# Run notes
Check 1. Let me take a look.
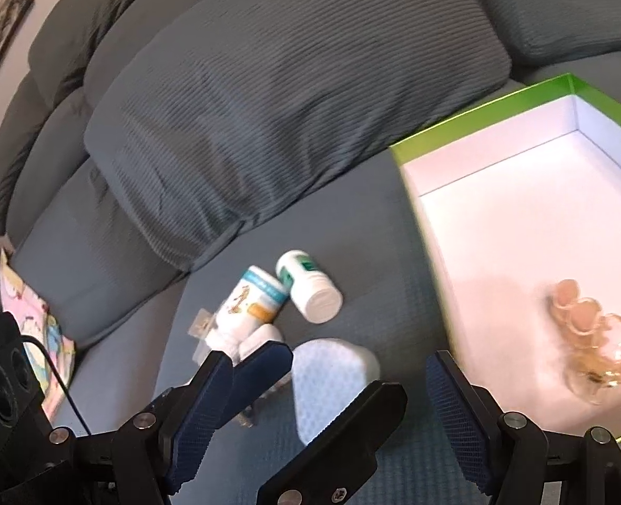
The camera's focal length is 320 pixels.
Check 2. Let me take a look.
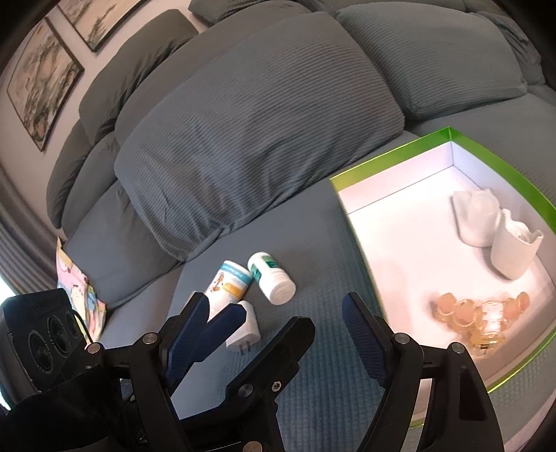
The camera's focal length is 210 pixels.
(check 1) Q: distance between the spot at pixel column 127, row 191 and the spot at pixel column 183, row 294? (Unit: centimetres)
21.4
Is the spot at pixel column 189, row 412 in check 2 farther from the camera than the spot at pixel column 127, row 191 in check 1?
Nope.
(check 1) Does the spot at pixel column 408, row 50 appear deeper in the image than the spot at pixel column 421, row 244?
Yep.
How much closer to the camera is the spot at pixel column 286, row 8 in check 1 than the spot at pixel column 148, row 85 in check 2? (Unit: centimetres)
9.3
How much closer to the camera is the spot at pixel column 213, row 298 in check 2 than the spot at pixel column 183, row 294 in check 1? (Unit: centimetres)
28.4
